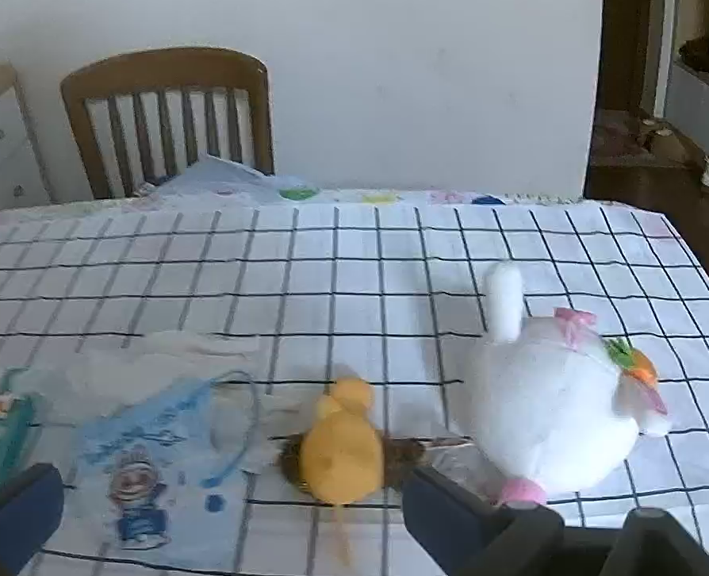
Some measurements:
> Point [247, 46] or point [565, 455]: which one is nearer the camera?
point [565, 455]
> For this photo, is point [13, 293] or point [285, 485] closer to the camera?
point [285, 485]
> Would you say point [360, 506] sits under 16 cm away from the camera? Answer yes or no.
no
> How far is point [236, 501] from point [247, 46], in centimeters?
~104.3 cm
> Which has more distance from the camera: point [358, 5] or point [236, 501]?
point [358, 5]
